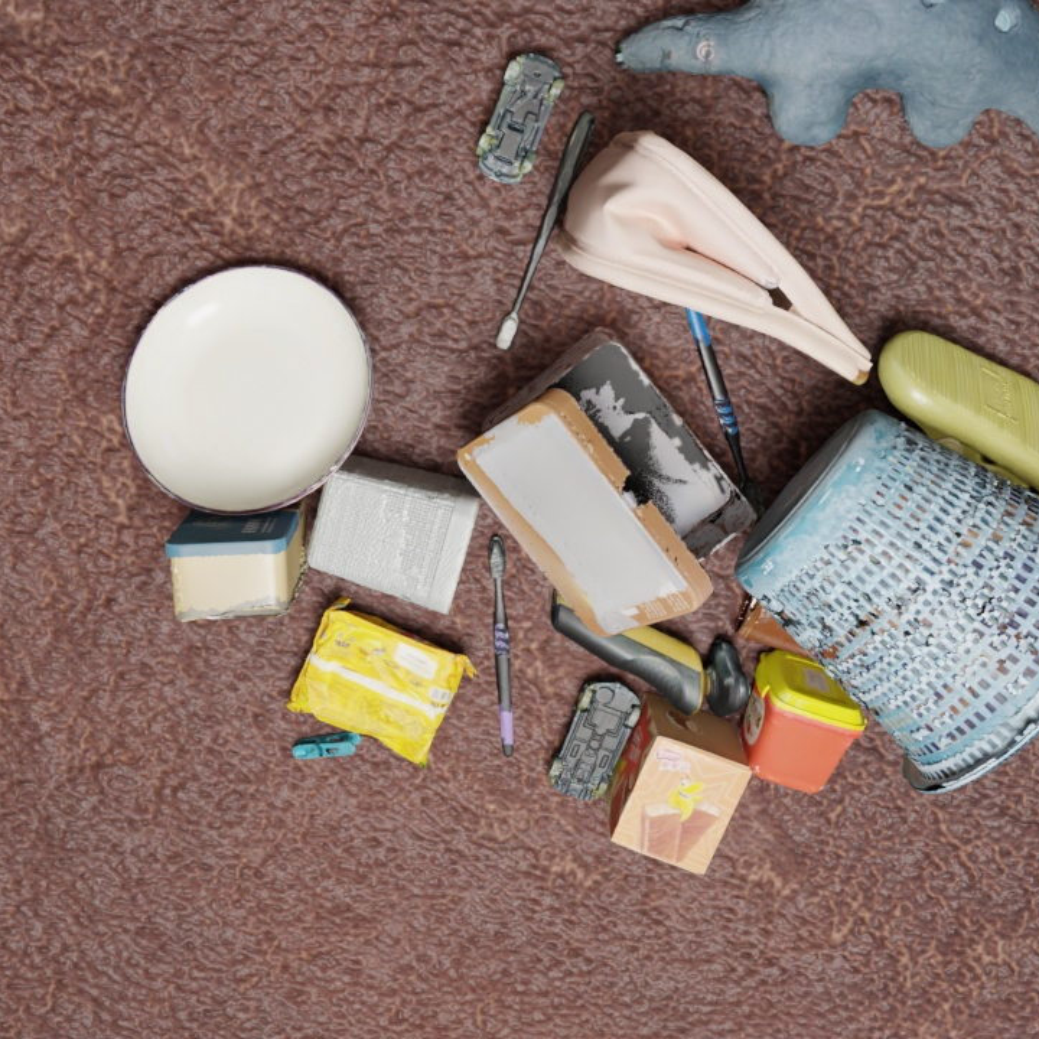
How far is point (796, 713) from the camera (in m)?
0.975
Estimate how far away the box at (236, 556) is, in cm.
96.6
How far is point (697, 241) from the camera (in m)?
0.846
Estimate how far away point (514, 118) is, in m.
0.931
